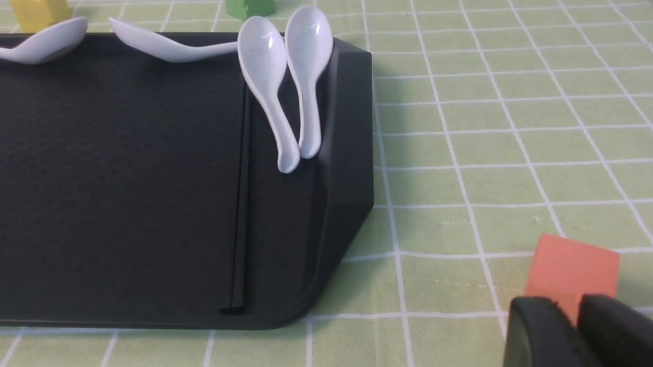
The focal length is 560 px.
depth of the spot at (160,199)
Round it.
14 inches
distance from the spot at (32,298) to the spot at (647,246)? Round it.
14 inches
Is the spot at (226,209) nearer the camera than the spot at (299,295), or is it the reverse?
the spot at (299,295)
